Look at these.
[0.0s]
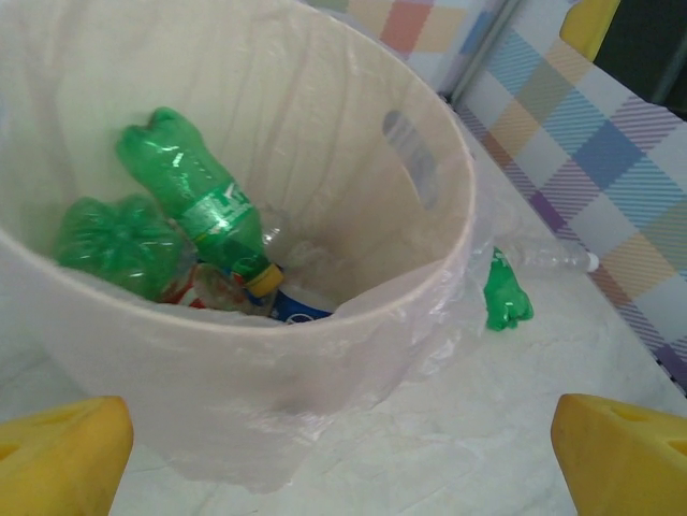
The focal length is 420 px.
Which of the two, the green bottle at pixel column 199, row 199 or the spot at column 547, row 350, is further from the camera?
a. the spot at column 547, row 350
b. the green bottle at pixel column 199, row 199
a.
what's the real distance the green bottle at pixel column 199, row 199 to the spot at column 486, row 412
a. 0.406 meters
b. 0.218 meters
a.
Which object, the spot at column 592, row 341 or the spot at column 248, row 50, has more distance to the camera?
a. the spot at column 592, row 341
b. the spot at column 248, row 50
a.
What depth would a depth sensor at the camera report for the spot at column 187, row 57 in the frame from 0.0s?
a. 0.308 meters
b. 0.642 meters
a.
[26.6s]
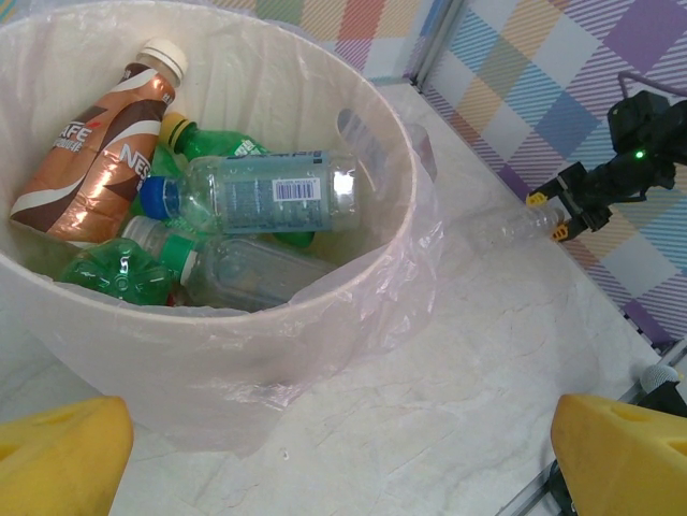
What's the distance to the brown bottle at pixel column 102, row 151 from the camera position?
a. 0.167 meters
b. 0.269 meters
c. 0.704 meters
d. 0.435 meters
b.
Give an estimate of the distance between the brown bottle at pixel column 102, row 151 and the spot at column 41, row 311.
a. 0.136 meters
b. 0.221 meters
a.
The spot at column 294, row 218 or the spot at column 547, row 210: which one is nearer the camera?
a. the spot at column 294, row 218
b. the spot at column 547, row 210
a.
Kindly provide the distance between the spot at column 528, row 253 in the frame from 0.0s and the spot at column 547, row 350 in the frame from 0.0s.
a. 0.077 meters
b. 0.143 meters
b.
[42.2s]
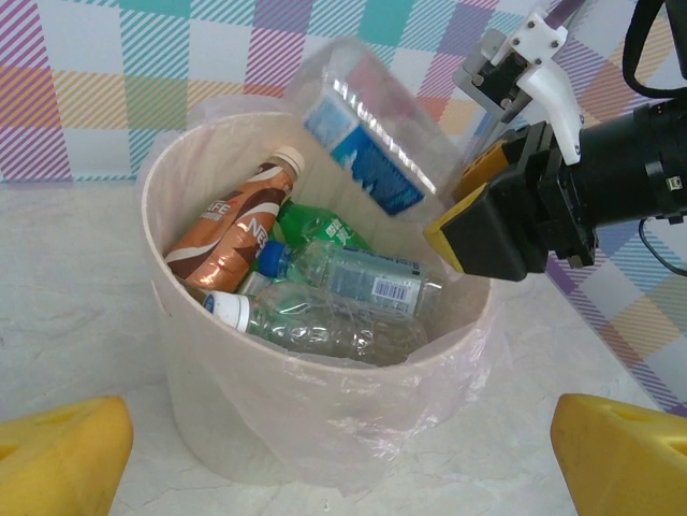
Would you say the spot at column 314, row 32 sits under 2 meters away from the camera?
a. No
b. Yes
b.
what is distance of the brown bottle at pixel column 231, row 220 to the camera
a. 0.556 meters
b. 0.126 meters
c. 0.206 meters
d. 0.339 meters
d.
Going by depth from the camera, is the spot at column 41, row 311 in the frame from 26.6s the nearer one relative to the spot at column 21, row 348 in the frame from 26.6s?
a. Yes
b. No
a.
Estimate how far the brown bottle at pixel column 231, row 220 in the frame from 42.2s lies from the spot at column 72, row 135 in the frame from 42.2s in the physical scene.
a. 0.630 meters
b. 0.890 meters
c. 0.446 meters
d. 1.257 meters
c.
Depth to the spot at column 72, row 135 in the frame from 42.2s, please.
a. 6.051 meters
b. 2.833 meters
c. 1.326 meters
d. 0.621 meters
d.
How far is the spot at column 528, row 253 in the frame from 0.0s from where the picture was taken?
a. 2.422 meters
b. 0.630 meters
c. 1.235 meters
b.
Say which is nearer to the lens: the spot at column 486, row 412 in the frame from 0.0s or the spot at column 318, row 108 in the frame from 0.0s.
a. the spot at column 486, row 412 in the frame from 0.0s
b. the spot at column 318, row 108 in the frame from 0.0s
b.
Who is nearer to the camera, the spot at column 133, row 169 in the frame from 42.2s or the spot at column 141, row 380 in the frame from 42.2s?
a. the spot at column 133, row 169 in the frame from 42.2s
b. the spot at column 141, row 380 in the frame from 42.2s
b.
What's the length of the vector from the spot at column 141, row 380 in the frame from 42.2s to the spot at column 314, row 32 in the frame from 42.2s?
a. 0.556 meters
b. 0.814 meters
a.
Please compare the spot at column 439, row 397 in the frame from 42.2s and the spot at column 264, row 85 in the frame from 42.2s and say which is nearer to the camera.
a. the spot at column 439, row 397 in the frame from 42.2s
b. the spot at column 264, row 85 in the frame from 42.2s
a.
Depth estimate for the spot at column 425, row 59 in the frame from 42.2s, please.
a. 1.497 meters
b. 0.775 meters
b.
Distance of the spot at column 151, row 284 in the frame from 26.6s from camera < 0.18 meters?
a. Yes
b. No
b.
